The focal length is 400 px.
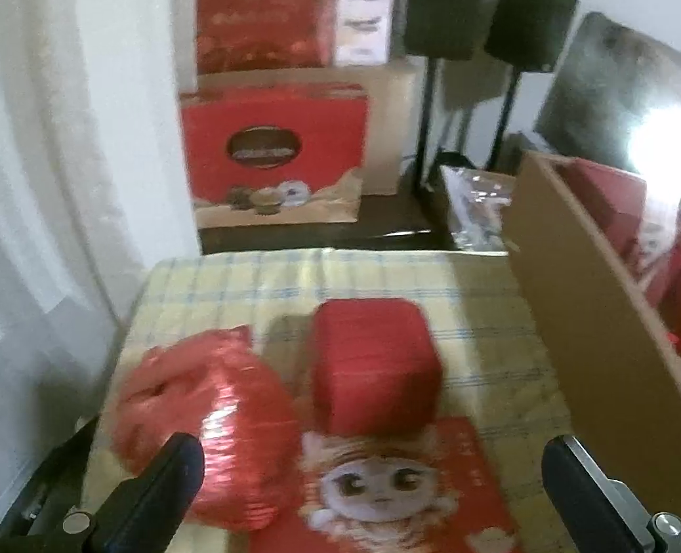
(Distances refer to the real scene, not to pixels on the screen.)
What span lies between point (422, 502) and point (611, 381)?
15.1 cm

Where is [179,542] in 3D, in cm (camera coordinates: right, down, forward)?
(-10.4, 15.9, 19.6)

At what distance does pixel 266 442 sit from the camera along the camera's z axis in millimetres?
178

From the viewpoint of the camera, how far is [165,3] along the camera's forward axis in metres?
0.364

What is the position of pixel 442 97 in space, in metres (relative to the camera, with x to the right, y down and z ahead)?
(0.270, -0.503, 1.024)

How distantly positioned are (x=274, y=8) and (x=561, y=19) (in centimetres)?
64.7

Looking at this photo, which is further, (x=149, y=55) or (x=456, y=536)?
(x=149, y=55)

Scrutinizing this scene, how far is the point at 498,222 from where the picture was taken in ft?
2.379

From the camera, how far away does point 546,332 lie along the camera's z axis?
318mm

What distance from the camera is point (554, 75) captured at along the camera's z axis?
37.80 inches

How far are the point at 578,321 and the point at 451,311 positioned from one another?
11.4 centimetres

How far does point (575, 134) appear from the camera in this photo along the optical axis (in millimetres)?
935

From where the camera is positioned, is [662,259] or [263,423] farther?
[662,259]

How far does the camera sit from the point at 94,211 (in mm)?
346

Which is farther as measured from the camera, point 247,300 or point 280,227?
point 280,227

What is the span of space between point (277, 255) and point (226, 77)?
39.5 cm

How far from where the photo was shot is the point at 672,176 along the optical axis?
638mm
